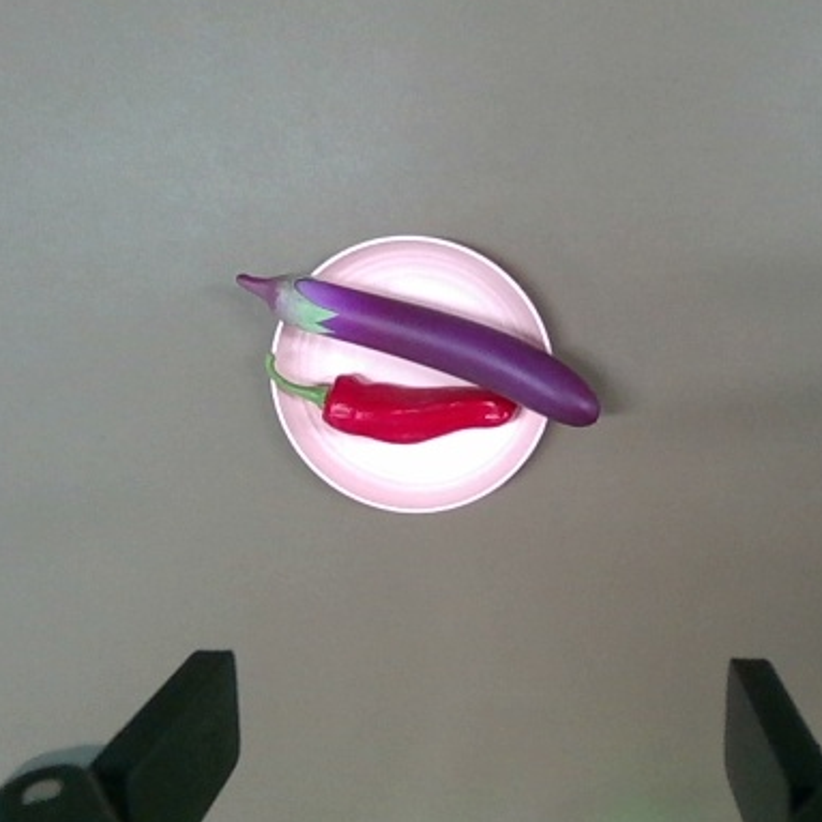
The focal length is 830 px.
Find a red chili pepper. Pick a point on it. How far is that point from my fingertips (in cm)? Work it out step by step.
Where the fingertips would meet: pixel (482, 707), depth ≈ 16.4 cm
Red chili pepper: pixel (395, 415), depth ≈ 57.4 cm
Forward = object depth − fingertip depth = 57.4 − 16.4 = 41.0 cm
Right of the fingertips ≈ -8.5 cm
Down from the fingertips ≈ -4.7 cm
Distance = √(forward² + right² + down²) = √(41.0² + (-8.5)² + (-4.7)²) = 42.1 cm
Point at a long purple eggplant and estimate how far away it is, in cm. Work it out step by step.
Position in the image: (468, 350)
Edges: (249, 275), (598, 401)
Apparent span = √((598 − 249)² + (401 − 275)²) = 371 px
True span ≈ 24.5 cm
Distance = focal length × true span / apparent span = 830 × 24.5 / 371 = 54.8 cm
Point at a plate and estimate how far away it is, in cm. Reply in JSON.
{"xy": [449, 471], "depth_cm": 61.1}
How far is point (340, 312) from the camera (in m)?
0.535
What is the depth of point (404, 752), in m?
0.677
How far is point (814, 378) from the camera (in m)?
0.610
